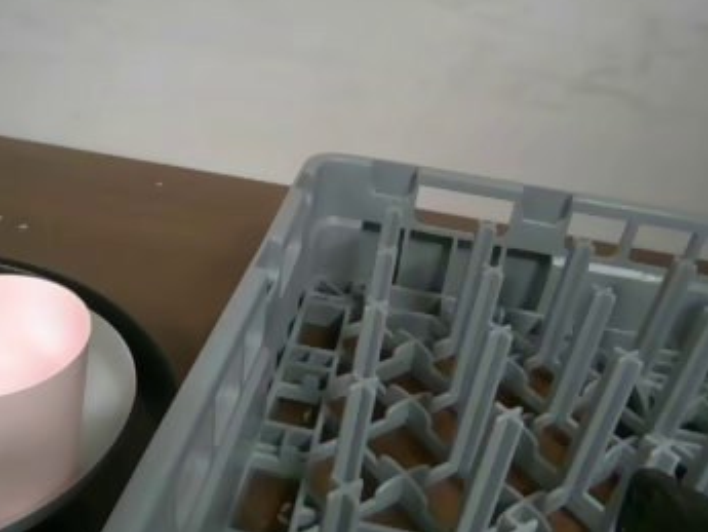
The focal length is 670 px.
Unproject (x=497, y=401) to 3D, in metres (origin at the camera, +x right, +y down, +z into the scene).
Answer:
(0.081, 0.077, 0.391)

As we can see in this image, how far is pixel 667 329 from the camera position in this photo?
412mm

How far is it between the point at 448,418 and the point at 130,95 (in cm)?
43.7

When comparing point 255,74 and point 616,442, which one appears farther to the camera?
point 255,74

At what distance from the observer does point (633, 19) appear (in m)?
0.541

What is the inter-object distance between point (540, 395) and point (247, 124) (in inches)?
14.39

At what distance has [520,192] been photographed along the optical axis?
1.429ft

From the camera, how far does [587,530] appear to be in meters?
0.317

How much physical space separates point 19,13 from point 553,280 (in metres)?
0.524

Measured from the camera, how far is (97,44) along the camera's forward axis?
1.951ft

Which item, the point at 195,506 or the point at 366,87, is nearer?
the point at 195,506

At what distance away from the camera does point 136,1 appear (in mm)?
573

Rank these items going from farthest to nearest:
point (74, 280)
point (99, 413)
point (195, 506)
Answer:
1. point (74, 280)
2. point (99, 413)
3. point (195, 506)

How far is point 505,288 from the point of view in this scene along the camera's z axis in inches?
18.22

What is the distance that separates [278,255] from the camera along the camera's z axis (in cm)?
31.8

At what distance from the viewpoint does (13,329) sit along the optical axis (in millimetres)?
277

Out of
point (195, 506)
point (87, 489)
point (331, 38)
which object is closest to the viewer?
point (195, 506)

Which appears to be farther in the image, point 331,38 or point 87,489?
point 331,38

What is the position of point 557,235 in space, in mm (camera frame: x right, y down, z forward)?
(129, -20, 442)

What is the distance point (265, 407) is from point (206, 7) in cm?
38.8

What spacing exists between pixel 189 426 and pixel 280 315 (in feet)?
0.463

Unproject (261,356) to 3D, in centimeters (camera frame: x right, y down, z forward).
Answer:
(-4.4, 4.2, 31.0)

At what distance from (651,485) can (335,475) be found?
20.3 cm
